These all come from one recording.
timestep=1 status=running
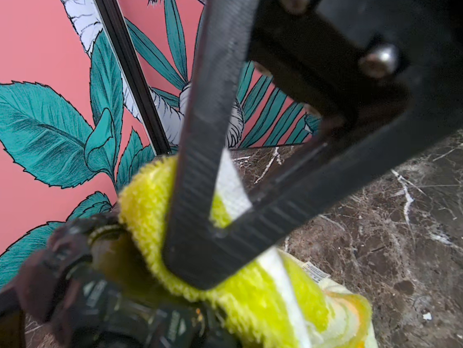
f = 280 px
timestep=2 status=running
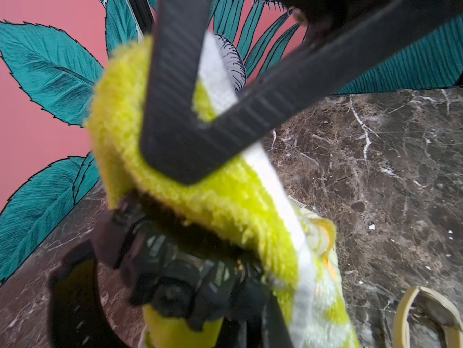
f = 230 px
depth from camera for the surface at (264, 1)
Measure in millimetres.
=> 485 mm.
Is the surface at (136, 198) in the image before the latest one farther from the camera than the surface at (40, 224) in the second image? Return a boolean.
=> False
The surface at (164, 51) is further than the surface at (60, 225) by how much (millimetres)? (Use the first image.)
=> 139 mm.
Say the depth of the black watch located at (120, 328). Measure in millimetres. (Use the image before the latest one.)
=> 59 mm.
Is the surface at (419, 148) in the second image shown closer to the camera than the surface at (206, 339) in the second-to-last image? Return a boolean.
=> False
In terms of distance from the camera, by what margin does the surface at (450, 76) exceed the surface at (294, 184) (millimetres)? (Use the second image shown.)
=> 110 mm.
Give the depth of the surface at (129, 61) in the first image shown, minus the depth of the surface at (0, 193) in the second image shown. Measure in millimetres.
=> 242 mm.
